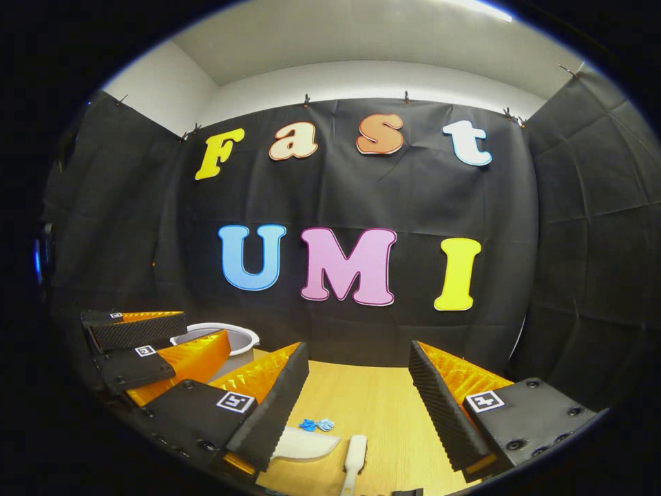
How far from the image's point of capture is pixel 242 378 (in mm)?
80

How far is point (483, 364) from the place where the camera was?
1.510 ft

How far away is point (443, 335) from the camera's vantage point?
0.497 m

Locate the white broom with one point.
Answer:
(354, 460)

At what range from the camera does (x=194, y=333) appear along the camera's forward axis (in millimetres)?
329

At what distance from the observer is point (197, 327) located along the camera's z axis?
34.1cm

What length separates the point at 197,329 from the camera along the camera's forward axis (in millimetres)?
340

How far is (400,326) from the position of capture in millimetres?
524
